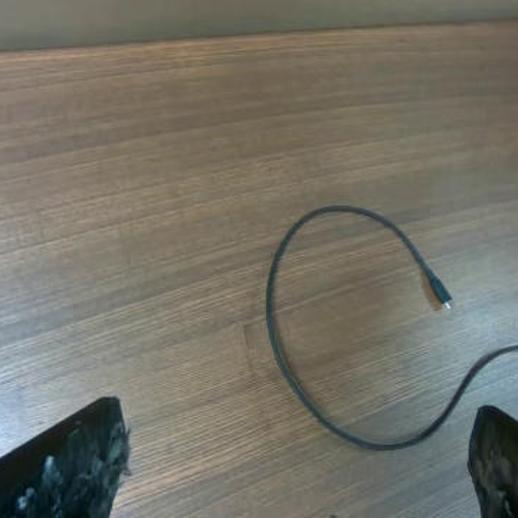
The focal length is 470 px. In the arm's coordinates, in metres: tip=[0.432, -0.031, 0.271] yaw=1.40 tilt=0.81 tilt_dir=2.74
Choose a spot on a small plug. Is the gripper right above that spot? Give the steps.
Small plug: at (436, 282)
Going straight down, the gripper lands at: (211, 420)
Error right in the image ≈ 0.202 m
Error up in the image ≈ 0.127 m
Image right, in the arm's axes = (cos(yaw), sin(yaw)) = (cos(1.40), sin(1.40)) = (0.170, 0.985)
Image up, in the arm's axes = (-sin(yaw), cos(yaw)) = (-0.985, 0.170)
Move = error right × image right + error up × image up = 0.202 × (0.170, 0.985) + 0.127 × (-0.985, 0.170) = (-0.091, 0.221) m
Goal = tip + move = (0.432, -0.031) + (-0.091, 0.221) = (0.341, 0.190) m
Distance to move = √((-0.091)² + 0.221²) = 0.239 m
Lined up (within 0.02 m)? 0.239 ≥ 0.02, so no
